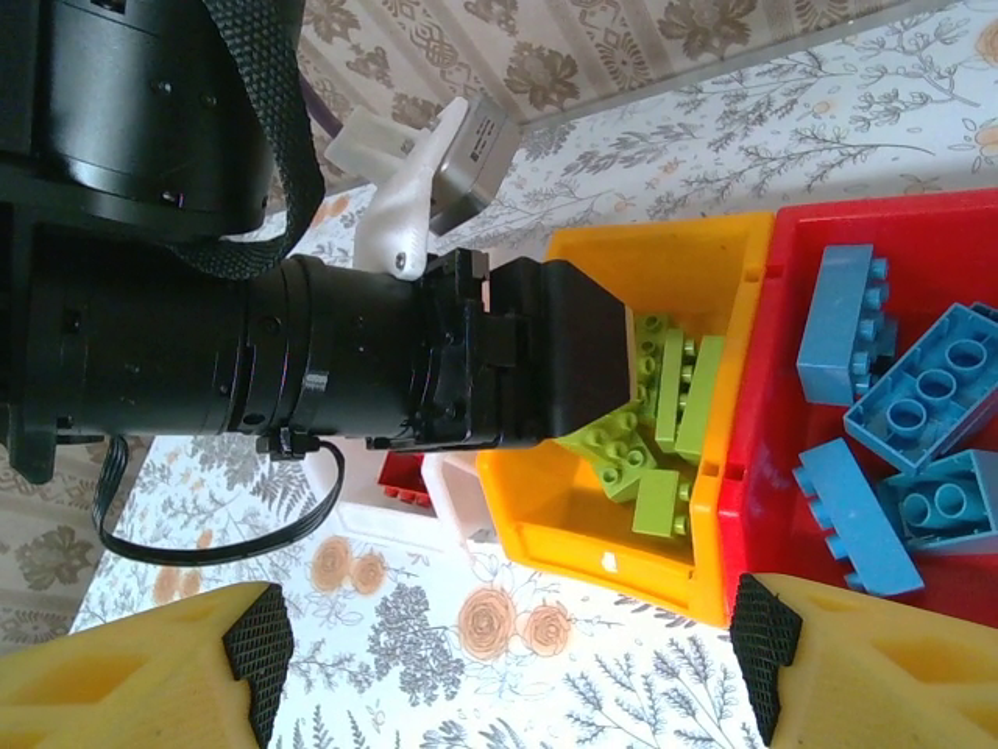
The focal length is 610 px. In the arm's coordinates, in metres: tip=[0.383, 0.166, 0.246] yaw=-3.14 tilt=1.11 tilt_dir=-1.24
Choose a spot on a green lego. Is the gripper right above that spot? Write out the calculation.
Green lego: pixel (691, 433)
Where the gripper would land: (807, 699)
Error right in the picture: about -0.016 m
Error up in the picture: about 0.115 m
Picture right, in the arm's axes = (cos(yaw), sin(yaw)) = (cos(-3.14), sin(-3.14)) = (-1.000, -0.002)
Picture up, in the arm's axes = (-sin(yaw), cos(yaw)) = (0.002, -1.000)
Move = error right * picture right + error up * picture up = -0.016 * (-1.000, -0.002) + 0.115 * (0.002, -1.000) = (0.016, -0.115) m
Goal = tip + move = (0.383, 0.166) + (0.016, -0.115) = (0.399, 0.051) m
Distance to move = sqrt(0.016^2 + (-0.115)^2) = 0.116 m
Lined up (within 0.02 m)? 0.116 >= 0.02, so no
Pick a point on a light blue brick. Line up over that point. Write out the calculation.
Light blue brick: pixel (847, 331)
Where the gripper would land: (807, 699)
Error right in the picture: about 0.062 m
Error up in the picture: about 0.123 m
Picture right, in the arm's axes = (cos(yaw), sin(yaw)) = (cos(-3.14), sin(-3.14)) = (-1.000, -0.002)
Picture up, in the arm's axes = (-sin(yaw), cos(yaw)) = (0.002, -1.000)
Move = error right * picture right + error up * picture up = 0.062 * (-1.000, -0.002) + 0.123 * (0.002, -1.000) = (-0.062, -0.123) m
Goal = tip + move = (0.383, 0.166) + (-0.062, -0.123) = (0.321, 0.043) m
Distance to move = sqrt((-0.062)^2 + (-0.123)^2) = 0.138 m
Lined up before moving (within 0.02 m)? 0.138 >= 0.02, so no
